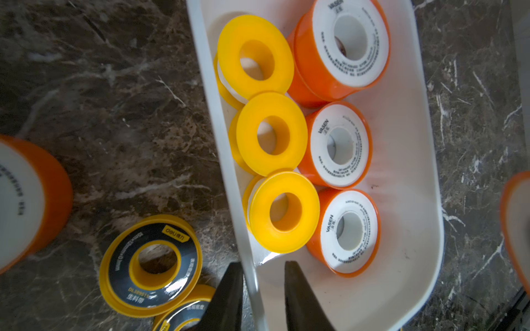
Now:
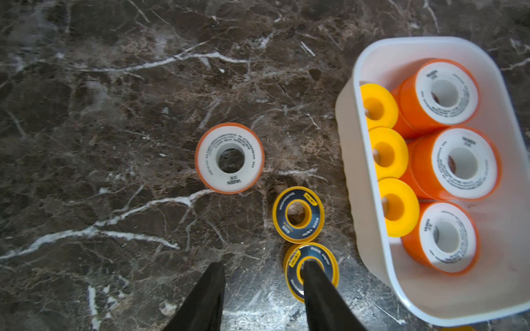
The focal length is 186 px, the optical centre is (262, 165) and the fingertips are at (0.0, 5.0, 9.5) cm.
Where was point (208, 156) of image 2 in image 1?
out of view
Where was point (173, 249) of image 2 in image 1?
out of view
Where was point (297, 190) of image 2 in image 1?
[148, 226]
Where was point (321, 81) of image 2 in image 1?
[177, 17]
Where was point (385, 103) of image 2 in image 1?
[275, 52]
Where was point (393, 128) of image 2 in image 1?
[286, 93]
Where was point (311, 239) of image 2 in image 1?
[185, 296]
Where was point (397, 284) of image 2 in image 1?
out of view
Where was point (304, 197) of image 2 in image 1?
[164, 234]
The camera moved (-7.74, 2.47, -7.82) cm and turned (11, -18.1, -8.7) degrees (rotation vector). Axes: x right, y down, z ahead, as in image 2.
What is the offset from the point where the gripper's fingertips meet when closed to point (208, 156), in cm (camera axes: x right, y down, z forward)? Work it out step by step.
In image 1: out of view, so can't triangulate
Depth ≈ 19.4 cm
Right of the camera ≈ -5.7 cm
Down from the camera ≈ -0.8 cm
Offset = (right, down, depth) - fingertips = (-5.7, -0.8, 19.4) - (0.0, 5.0, 9.5) = (-5.7, -5.8, 9.9) cm
Would closing now pinch that exact spot? no
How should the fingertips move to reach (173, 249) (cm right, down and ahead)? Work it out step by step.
In image 1: out of view, so can't triangulate
Depth ≈ 19.8 cm
Right of the camera ≈ -9.5 cm
Down from the camera ≈ 8.4 cm
Offset = (right, down, depth) - fingertips = (-9.5, 8.4, 19.8) - (0.0, 5.0, 9.5) = (-9.5, 3.4, 10.3) cm
Would closing now pinch that exact spot? no
